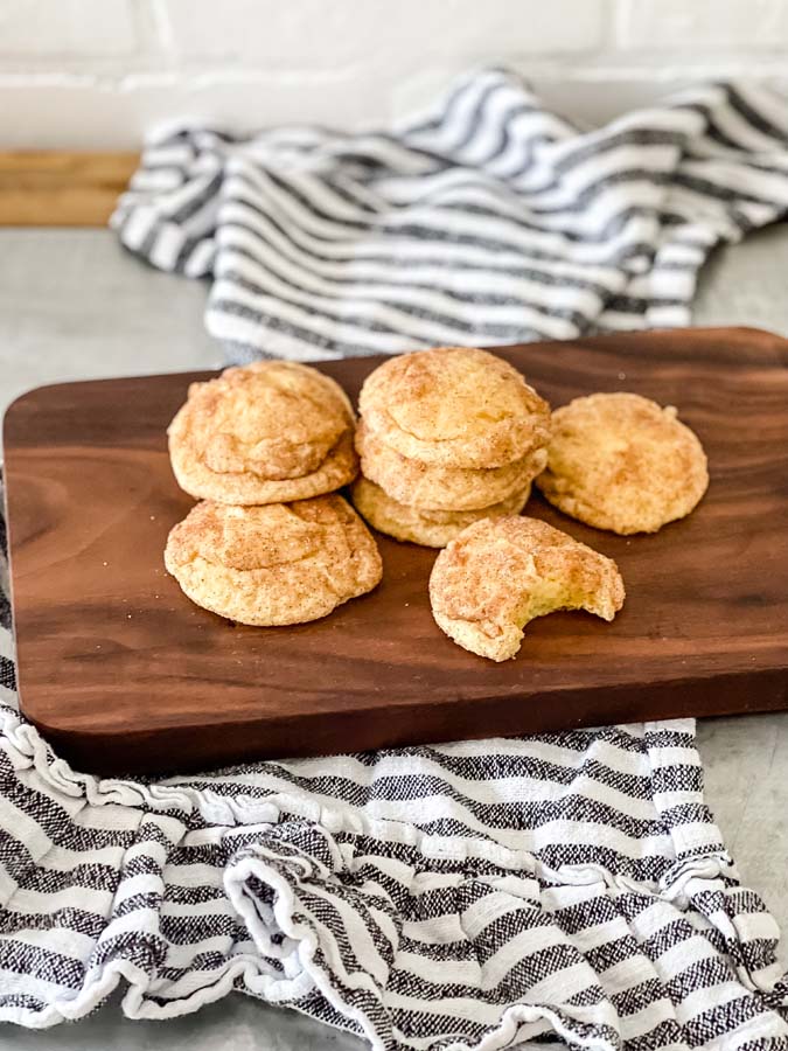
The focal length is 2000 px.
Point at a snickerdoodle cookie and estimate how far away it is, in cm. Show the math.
Position in the image: (272, 559)
Edge pixels: (165, 559), (379, 557)
Size in pixels = √((379 - 165)² + (559 - 557)²) = 214 px
Actual size ≈ 8.3 cm
Depth = focal length · actual size / size in pixels = 2000 · 8.3 / 214 = 77.6 cm
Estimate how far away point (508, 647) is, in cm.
75.1
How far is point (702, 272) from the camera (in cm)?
103.6
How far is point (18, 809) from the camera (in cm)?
72.9
